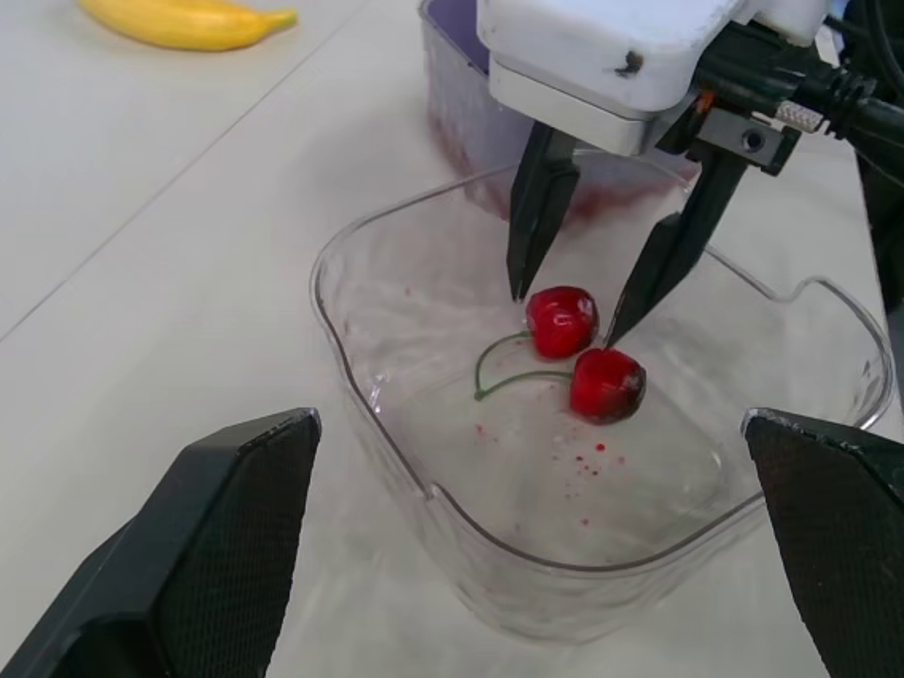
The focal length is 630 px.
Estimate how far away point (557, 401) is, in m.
0.267
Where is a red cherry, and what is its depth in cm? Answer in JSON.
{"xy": [561, 311], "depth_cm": 27.5}
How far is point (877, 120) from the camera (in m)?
0.140
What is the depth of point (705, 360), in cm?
28.6
